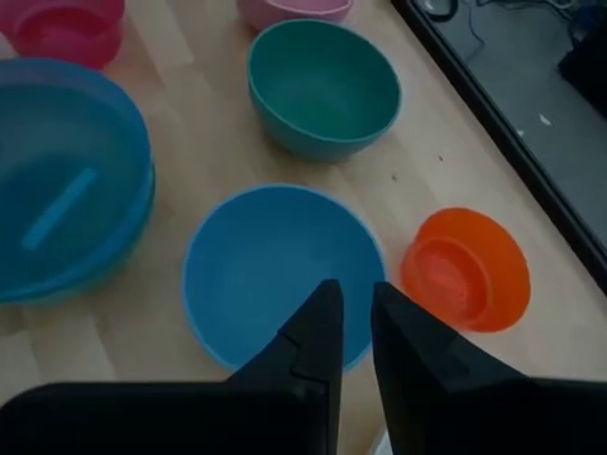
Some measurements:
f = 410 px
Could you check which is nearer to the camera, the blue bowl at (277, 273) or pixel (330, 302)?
pixel (330, 302)
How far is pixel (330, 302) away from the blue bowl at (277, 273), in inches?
10.3 inches
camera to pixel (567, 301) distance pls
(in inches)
16.8 inches
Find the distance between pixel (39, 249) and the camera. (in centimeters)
31.0 centimeters
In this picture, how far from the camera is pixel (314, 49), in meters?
0.433 meters
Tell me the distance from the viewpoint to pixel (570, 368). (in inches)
15.6 inches
